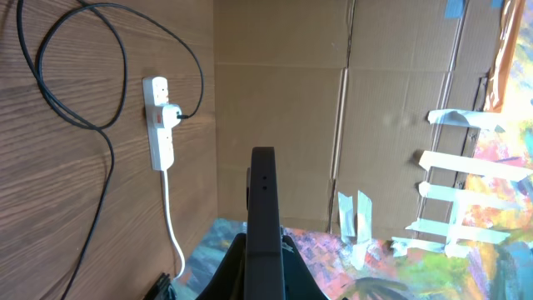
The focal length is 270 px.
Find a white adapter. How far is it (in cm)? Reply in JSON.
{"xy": [163, 112], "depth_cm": 55.5}
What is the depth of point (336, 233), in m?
1.03
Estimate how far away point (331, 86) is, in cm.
89.1
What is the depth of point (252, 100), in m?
0.95
